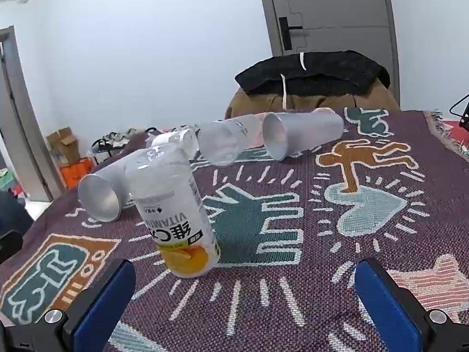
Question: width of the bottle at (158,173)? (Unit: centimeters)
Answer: Somewhere near 5.7 centimeters.

